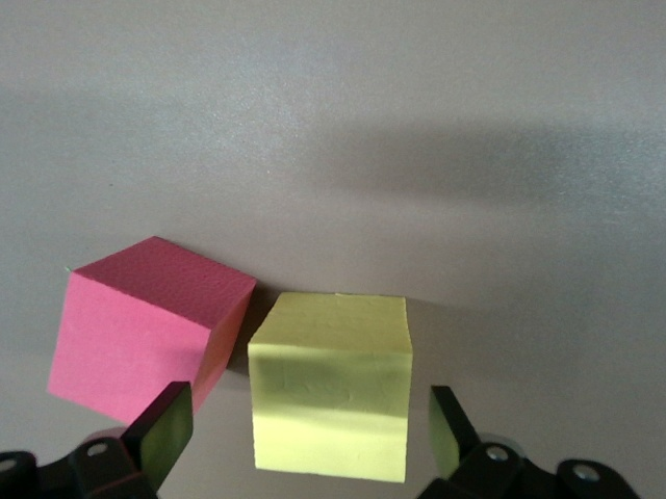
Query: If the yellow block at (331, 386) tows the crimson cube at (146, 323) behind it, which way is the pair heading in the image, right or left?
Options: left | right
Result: right
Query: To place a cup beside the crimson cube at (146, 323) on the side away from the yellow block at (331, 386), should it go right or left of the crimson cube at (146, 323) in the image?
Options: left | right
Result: left
